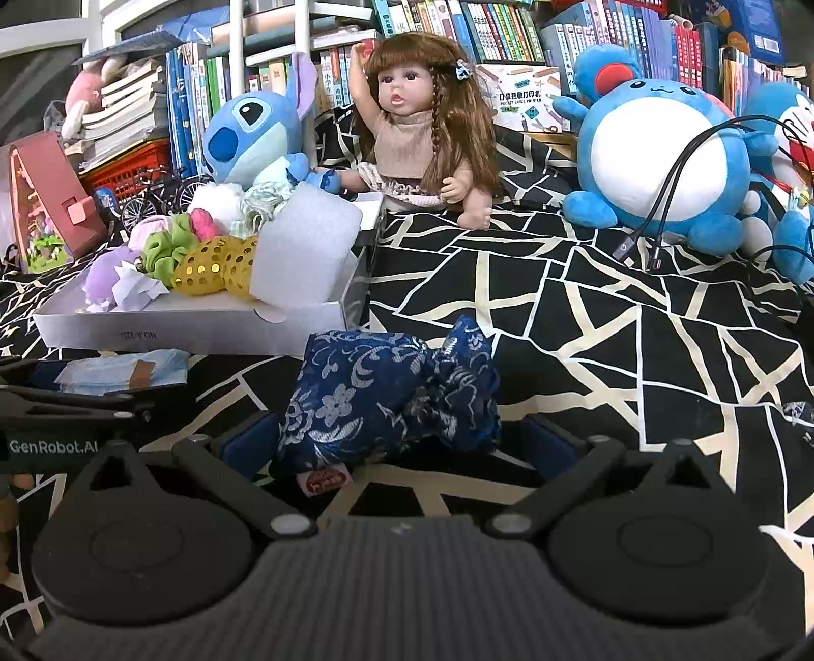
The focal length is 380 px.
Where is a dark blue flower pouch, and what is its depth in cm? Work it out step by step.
Pixel: (391, 396)
Edge pixels: (365, 331), (396, 454)
Size in the image = sqrt((396 - 365)^2 + (454 - 331)^2) = 127 px
True size ≈ 5.0 cm
Distance from the camera = focal length * true size / size in the image = 380 * 5.0 / 127 = 15.0 cm
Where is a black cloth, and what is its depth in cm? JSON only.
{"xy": [584, 330], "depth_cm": 21.5}
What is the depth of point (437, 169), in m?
0.40
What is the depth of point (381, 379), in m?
0.14
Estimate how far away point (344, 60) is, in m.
0.45
